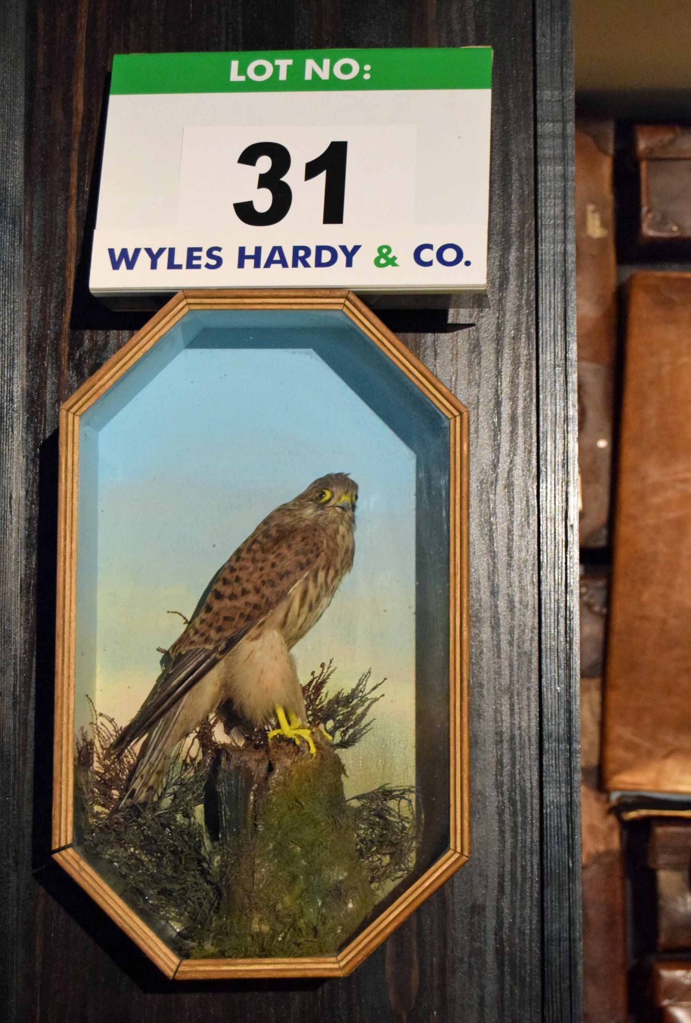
The light wood frame moulding width?
A. 10 cm
B. 29 cm
C. 6 cm
D. 17 cm
Answer:
B. 29 cm
how long is the auction lot sign
A. 30 cm
B. 15 cm
Answer:
A. 30 cm
Please report the distance between the lens and the light wood frame moulding.
A. 187 cm
B. 92 cm
Answer:
B. 92 cm
From end to end, how long is the light wood frame moulding?
A. 49 cm
B. 69 cm
C. 97 cm
Answer:
A. 49 cm
